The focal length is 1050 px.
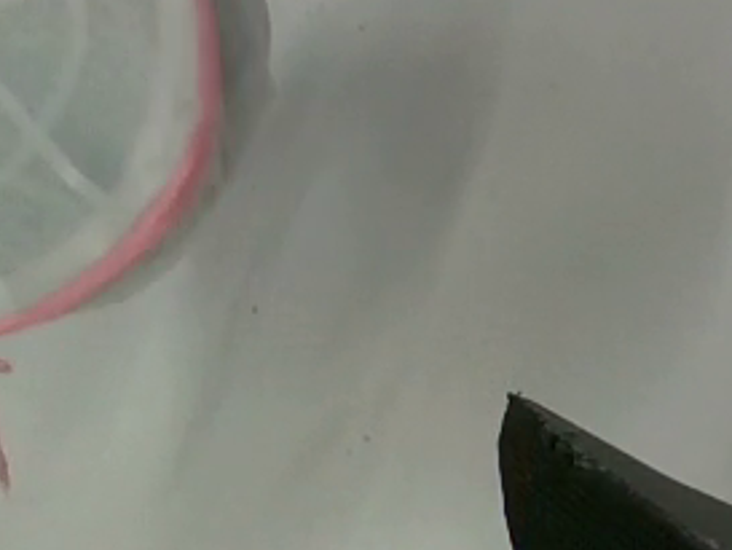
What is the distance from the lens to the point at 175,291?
0.461 meters

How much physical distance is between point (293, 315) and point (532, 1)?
0.154 meters

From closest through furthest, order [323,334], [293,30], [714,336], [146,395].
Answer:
[714,336]
[323,334]
[146,395]
[293,30]

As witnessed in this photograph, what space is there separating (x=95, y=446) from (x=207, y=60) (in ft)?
0.766

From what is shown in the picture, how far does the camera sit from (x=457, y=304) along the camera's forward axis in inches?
15.14

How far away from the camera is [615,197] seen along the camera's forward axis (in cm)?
37.0

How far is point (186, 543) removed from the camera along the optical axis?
0.403m

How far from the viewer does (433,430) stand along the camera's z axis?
0.369 m

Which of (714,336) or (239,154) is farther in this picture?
(239,154)

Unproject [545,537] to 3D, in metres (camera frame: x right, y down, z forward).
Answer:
(0.022, 0.033, 0.135)

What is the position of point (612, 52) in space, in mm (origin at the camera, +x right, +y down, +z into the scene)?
(87, -80, 394)

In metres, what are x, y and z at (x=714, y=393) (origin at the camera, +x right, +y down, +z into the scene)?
(0.101, 0.035, 0.328)

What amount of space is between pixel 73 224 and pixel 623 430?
0.179 m

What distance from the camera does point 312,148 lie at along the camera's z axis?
0.453 meters

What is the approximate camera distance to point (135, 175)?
27.5 centimetres

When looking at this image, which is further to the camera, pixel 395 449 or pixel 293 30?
pixel 293 30

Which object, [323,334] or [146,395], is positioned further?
[146,395]

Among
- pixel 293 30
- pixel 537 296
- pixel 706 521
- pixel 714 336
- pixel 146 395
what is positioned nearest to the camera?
pixel 706 521

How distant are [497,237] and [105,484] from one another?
19.4cm

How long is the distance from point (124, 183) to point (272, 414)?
15.6cm

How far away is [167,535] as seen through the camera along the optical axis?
409 mm

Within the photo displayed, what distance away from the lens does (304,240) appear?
43.4 cm

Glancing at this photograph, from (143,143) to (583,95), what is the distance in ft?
0.600
